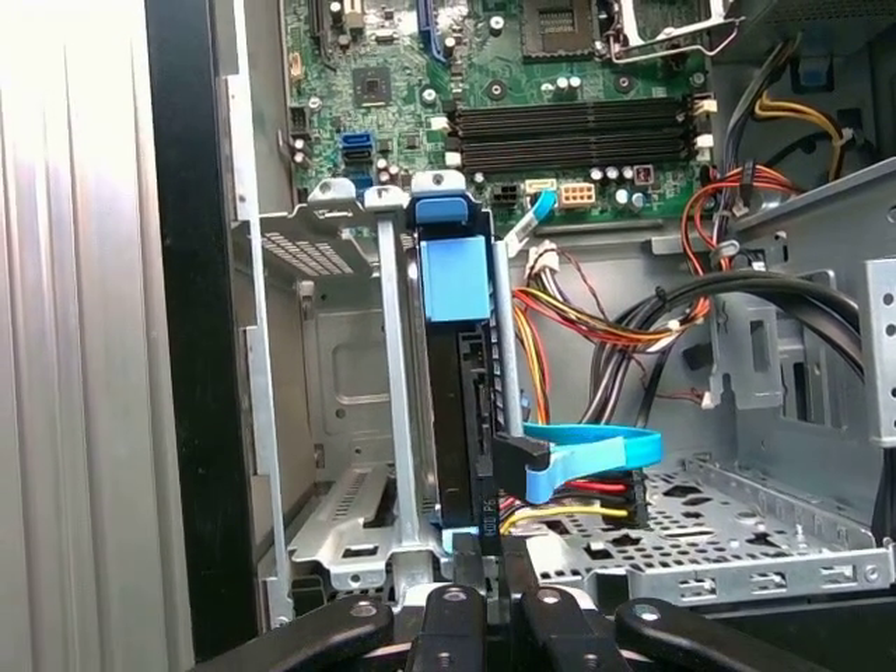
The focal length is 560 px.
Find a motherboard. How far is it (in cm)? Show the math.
Location: (501, 91)
Edges: (291, 115), (692, 115)
Size in pixels = 692 - 291 = 401 px
True size ≈ 22.7 cm
Depth = focal length · true size / size in pixels = 560 · 22.7 / 401 = 31.7 cm
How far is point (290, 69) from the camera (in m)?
0.318
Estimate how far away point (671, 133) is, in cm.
31.8
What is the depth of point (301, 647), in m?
0.096
